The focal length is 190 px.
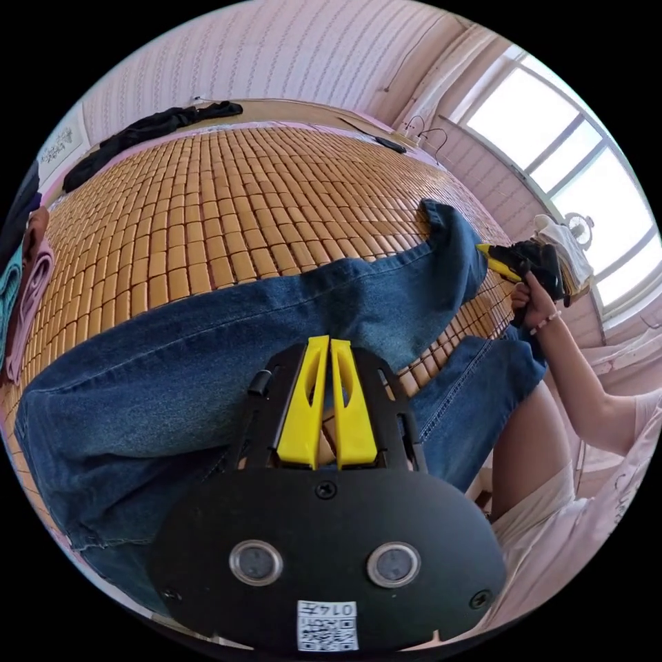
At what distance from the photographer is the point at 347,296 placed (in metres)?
0.203

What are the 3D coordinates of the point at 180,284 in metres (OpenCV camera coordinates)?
(-0.162, -0.056, 0.162)

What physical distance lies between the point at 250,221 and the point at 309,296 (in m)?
0.143

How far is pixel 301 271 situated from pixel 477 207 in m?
1.094

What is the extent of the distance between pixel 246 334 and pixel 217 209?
0.200 meters

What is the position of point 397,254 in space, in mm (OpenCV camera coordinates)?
(99, -130, 276)

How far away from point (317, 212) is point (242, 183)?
5.71 inches

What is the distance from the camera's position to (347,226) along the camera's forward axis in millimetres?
273

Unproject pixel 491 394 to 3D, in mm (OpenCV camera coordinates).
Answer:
(256, 91, 246)

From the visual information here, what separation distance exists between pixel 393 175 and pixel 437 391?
0.587 metres

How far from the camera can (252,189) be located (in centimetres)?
24.2

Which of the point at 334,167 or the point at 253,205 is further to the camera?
the point at 334,167

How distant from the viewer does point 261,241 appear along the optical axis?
0.700 ft

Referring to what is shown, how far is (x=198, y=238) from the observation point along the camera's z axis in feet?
0.612

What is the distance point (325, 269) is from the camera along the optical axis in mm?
207

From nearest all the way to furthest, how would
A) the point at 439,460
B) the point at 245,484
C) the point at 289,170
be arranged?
the point at 245,484, the point at 439,460, the point at 289,170

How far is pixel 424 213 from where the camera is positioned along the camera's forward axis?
39.4 cm

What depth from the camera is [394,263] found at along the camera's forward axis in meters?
0.266

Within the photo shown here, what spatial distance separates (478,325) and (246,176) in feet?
1.654

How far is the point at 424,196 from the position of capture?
1.479ft

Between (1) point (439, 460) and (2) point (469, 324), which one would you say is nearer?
(1) point (439, 460)

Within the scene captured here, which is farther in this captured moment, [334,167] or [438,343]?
[334,167]

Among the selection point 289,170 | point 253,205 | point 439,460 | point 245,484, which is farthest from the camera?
point 289,170
